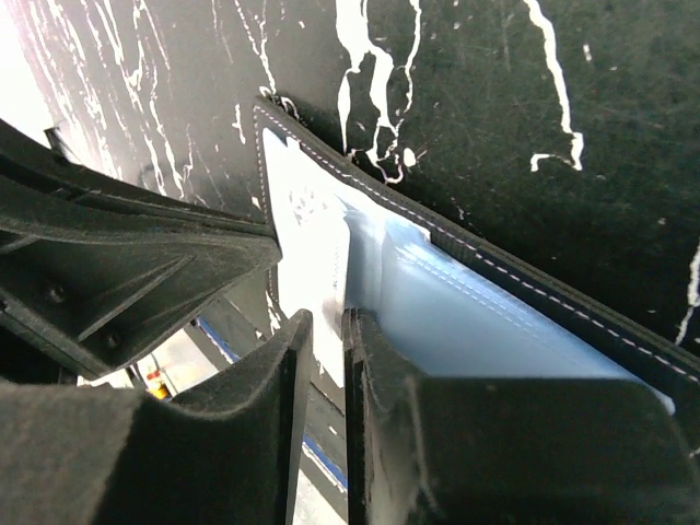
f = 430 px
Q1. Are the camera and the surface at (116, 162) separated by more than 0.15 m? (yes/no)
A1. yes

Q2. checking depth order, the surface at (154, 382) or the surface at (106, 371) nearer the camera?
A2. the surface at (106, 371)

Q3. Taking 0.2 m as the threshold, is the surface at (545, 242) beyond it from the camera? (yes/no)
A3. no

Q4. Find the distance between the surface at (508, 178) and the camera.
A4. about 0.094 m

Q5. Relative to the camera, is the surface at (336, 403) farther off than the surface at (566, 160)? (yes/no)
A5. yes

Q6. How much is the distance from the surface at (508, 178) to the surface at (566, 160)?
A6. about 0.013 m

